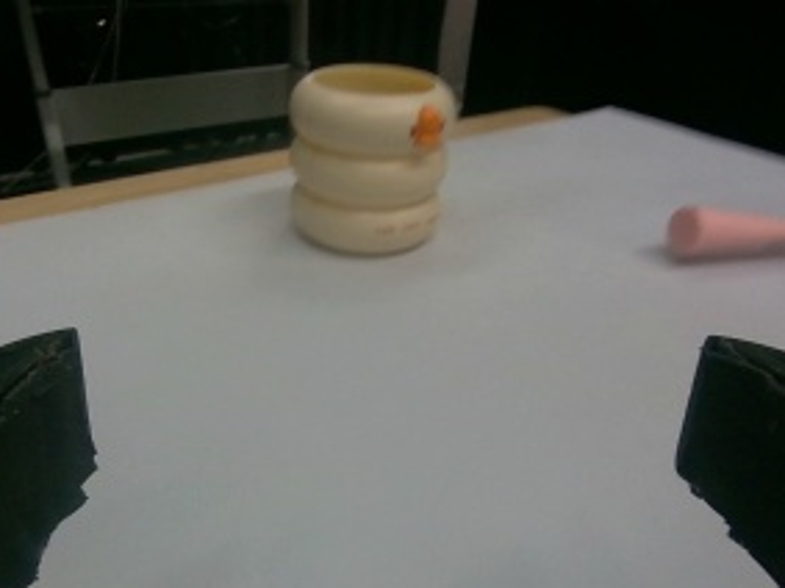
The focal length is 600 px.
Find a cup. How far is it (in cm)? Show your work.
Position in the image: (373, 159)
Edges: (292, 159), (447, 159)
Span in the image = 447 - 292 = 155 px
Actual span: about 9.6 cm
Distance = focal length * actual span / span in the image = 600 * 9.6 / 155 = 37.2 cm
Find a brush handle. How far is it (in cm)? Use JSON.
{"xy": [758, 231], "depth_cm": 38.6}
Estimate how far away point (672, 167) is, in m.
0.544
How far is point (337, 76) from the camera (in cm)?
39.5
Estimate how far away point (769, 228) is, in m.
0.387
